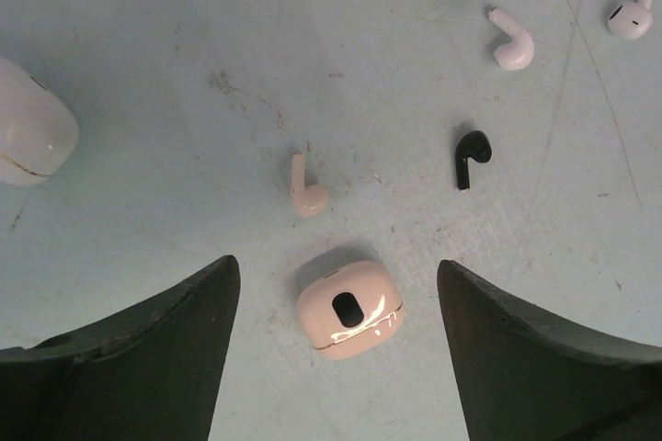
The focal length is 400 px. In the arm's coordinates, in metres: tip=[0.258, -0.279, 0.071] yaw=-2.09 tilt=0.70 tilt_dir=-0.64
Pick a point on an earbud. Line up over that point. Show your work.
Earbud: at (310, 197)
Spot straight below the gripper: (324, 231)
Error right in the image ≈ -0.008 m
Error up in the image ≈ 0.020 m
Image right, in the arm's axes = (cos(yaw), sin(yaw)) = (cos(-2.09), sin(-2.09)) = (-0.496, -0.868)
Image up, in the arm's axes = (-sin(yaw), cos(yaw)) = (0.868, -0.496)
Move = error right * image right + error up * image up = -0.008 * (-0.496, -0.868) + 0.020 * (0.868, -0.496) = (0.021, -0.003) m
Target = tip + move = (0.258, -0.279) + (0.021, -0.003) = (0.279, -0.282) m
Length of the move = sqrt(0.021^2 + (-0.003)^2) = 0.021 m
Already lined up (within 0.02 m)? 0.021 >= 0.02, so no
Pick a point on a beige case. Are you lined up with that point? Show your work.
Beige case: at (361, 279)
Spot straight below the gripper: (324, 231)
Error right in the image ≈ 0.016 m
Error up in the image ≈ -0.021 m
Image right, in the arm's axes = (cos(yaw), sin(yaw)) = (cos(-2.09), sin(-2.09)) = (-0.496, -0.868)
Image up, in the arm's axes = (-sin(yaw), cos(yaw)) = (0.868, -0.496)
Move = error right * image right + error up * image up = 0.016 * (-0.496, -0.868) + (-0.021) * (0.868, -0.496) = (-0.026, -0.003) m
Target = tip + move = (0.258, -0.279) + (-0.026, -0.003) = (0.232, -0.282) m
Length of the move = sqrt((-0.026)^2 + (-0.003)^2) = 0.026 m
Lined up (within 0.02 m)? 0.026 >= 0.02, so no
